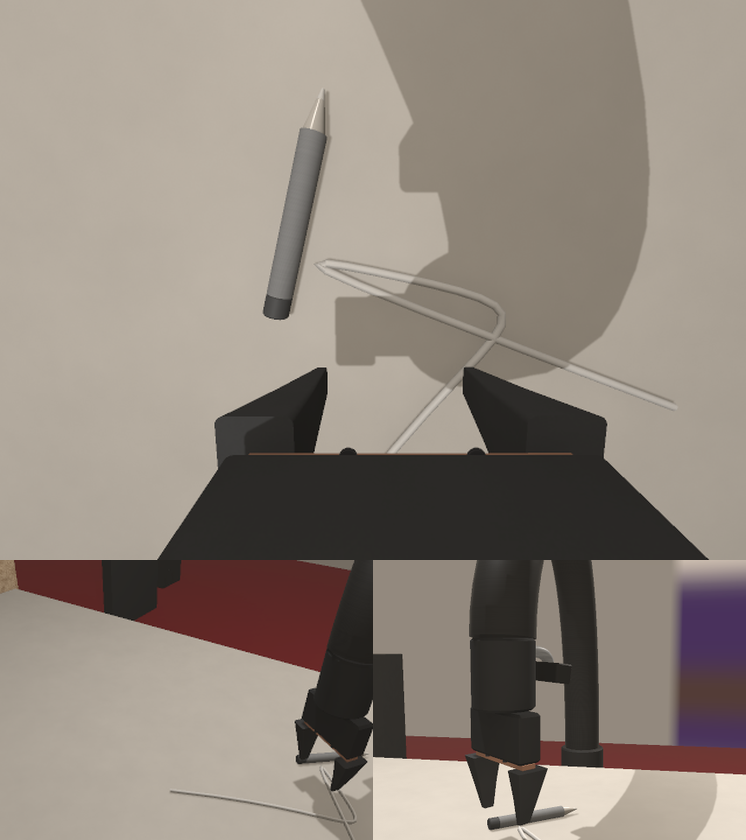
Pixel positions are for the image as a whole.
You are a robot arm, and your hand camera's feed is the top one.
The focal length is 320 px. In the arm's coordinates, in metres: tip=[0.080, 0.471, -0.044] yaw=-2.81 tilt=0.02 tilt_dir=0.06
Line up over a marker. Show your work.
Marker: at (296, 213)
Spot straight below the gripper: (392, 348)
Error right in the image ≈ -0.053 m
Error up in the image ≈ 0.082 m
Image right, in the arm's axes = (cos(yaw), sin(yaw)) = (cos(-2.81), sin(-2.81)) = (-0.946, -0.326)
Image up, in the arm's axes = (-sin(yaw), cos(yaw)) = (0.326, -0.946)
Move = error right * image right + error up * image up = -0.053 * (-0.946, -0.326) + 0.082 * (0.326, -0.946) = (0.077, -0.060) m
Goal = tip + move = (0.080, 0.471) + (0.077, -0.060) = (0.157, 0.411) m
Length of the move = sqrt(0.077^2 + (-0.060)^2) = 0.098 m
Lined up before the move (within 0.02 m)? 0.098 >= 0.02, so no
